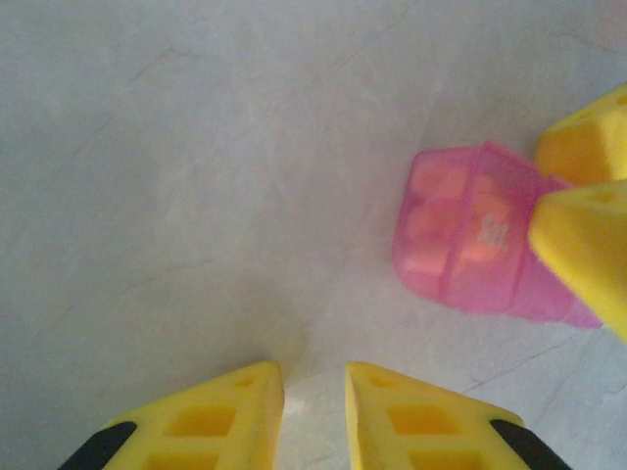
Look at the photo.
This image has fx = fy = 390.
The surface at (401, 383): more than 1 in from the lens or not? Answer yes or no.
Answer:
yes
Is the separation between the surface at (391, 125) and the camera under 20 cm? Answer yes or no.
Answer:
yes
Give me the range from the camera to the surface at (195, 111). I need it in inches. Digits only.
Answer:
3.0
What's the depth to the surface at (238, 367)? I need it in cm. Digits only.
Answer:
8.8
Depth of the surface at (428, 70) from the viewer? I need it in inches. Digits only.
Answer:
4.1
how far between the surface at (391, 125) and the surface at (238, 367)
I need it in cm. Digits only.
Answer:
7.1
